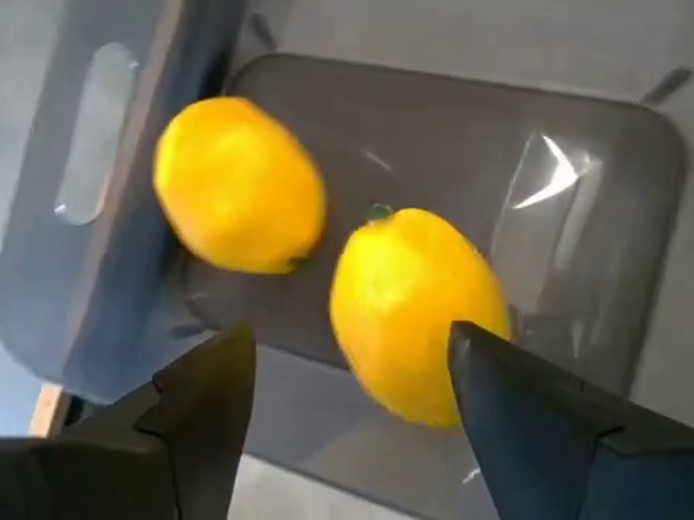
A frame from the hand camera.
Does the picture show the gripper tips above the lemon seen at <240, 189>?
No.
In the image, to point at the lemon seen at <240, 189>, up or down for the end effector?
Up, in its own frame.
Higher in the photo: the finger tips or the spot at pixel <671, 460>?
In the photo, the finger tips appear higher than the spot at pixel <671, 460>.
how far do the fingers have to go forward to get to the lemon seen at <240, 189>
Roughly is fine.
That'd be 47 mm.
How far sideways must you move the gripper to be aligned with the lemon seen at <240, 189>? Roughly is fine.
It's 33 mm left.
